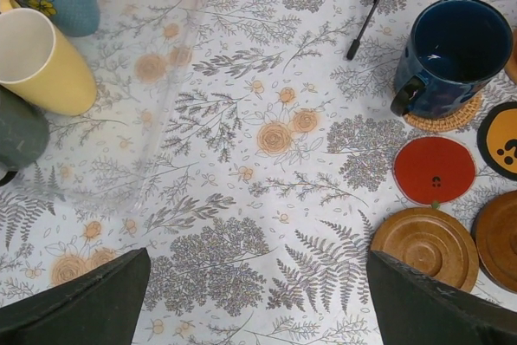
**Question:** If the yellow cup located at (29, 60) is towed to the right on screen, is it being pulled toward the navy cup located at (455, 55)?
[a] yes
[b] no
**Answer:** a

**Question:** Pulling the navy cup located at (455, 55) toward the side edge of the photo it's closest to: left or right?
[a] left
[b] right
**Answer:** b

